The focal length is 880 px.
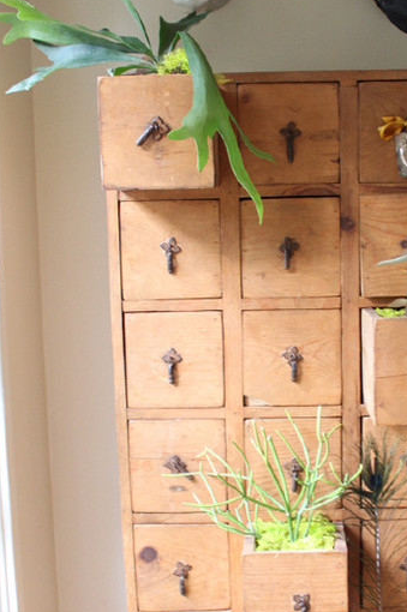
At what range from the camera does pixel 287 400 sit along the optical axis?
1875 millimetres

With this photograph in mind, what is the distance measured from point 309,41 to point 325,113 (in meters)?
0.38

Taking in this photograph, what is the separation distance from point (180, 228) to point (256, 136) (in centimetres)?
25

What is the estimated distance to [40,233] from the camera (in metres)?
2.22

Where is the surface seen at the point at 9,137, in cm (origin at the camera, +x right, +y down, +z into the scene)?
(-43, -37, 201)

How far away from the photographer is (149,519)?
193cm

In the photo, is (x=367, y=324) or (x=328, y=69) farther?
(x=328, y=69)

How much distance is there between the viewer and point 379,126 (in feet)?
5.93

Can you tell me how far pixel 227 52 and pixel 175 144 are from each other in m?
0.52

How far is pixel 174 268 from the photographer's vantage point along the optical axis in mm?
1863

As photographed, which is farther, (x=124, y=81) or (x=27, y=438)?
(x=27, y=438)

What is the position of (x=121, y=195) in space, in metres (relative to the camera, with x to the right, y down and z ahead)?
(-0.17, -0.23, 1.86)

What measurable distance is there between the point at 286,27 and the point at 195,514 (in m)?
1.15

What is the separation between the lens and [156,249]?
1863 millimetres

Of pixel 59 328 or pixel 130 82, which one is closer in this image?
pixel 130 82

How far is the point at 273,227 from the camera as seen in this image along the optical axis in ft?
6.07

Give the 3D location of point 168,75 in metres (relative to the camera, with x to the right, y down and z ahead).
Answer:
(-0.06, -0.44, 1.71)

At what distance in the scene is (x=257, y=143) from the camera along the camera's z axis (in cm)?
183

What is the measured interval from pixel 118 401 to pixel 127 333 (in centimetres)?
15

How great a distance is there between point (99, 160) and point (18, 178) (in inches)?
8.8

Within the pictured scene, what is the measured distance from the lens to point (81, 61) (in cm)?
170
